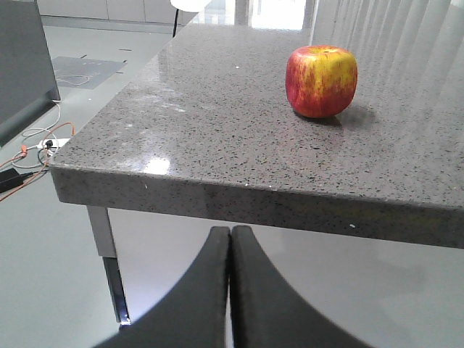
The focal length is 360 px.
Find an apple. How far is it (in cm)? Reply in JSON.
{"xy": [320, 71], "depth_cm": 33.7}
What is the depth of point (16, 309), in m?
1.126
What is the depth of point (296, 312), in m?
0.070
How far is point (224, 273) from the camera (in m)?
0.089
